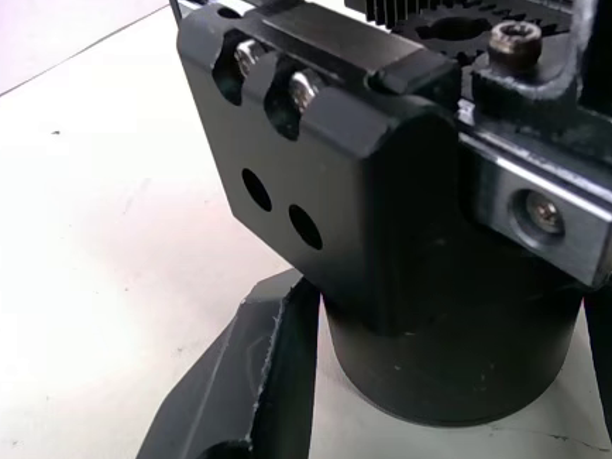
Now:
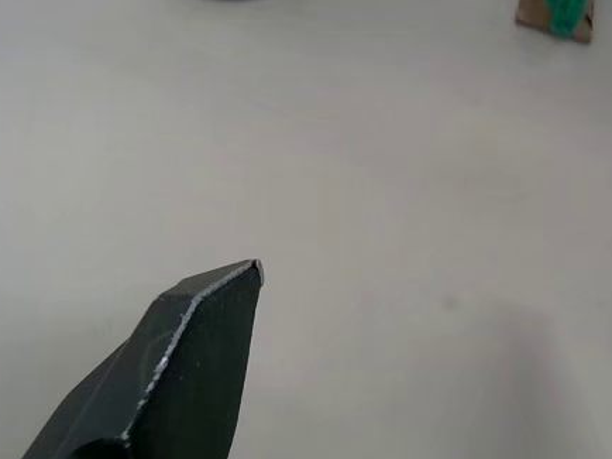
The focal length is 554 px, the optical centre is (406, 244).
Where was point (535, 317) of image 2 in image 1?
out of view
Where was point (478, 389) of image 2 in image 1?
out of view
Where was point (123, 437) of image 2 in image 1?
on the gripper
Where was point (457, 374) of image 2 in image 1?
out of view
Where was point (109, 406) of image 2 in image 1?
on the gripper
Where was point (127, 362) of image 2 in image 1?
on the gripper
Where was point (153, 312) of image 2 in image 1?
on the gripper
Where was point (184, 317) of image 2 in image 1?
on the gripper
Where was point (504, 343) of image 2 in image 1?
out of view
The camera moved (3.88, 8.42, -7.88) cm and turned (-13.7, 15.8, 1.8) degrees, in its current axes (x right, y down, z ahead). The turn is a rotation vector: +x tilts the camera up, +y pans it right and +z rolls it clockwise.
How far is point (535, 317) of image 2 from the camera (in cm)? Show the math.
Same point in image 1: out of view, so can't triangulate
Depth by eye: about 13.8 cm
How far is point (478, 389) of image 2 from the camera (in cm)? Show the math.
Same point in image 1: out of view, so can't triangulate
Depth by eye: about 12.7 cm
